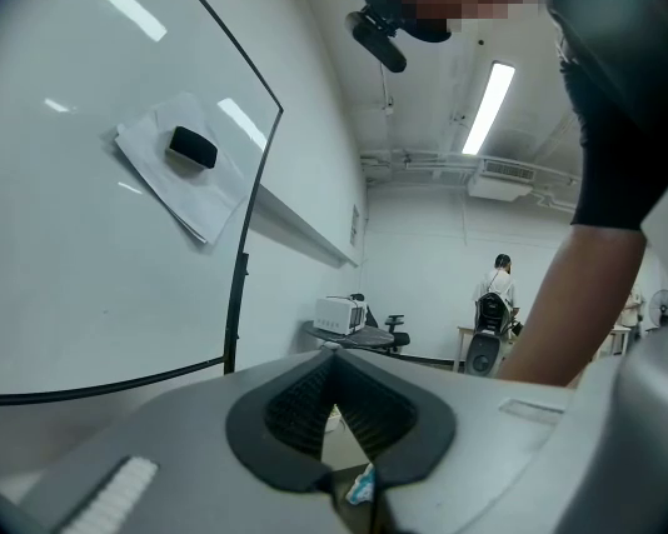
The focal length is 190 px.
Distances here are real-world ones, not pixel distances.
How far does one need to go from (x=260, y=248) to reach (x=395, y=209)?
9.811 feet

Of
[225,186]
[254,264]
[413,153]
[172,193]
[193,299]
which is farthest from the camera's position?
[413,153]

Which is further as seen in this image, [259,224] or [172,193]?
[259,224]

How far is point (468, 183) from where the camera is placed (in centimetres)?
290.1

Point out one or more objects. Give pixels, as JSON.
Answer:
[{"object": "ceiling lamp", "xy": [488, 109]}, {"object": "whiteboard", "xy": [53, 294]}]

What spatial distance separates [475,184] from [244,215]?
3.589 metres

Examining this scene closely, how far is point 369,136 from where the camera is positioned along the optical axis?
2.480 meters

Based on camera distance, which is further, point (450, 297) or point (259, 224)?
point (450, 297)

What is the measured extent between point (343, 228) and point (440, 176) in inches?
101.56

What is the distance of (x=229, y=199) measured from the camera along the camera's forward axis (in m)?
0.457

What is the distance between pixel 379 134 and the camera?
7.875 ft

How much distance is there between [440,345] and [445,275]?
118.8 centimetres

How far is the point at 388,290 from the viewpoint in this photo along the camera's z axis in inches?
125.32

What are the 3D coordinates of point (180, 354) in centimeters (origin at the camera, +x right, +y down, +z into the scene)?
(-36.0, 20.7, 35.3)

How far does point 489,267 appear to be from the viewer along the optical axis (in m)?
2.704

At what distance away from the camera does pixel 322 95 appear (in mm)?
1302

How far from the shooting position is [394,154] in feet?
9.296

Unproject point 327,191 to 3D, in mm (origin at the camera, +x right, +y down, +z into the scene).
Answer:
(-64, -672, 1612)
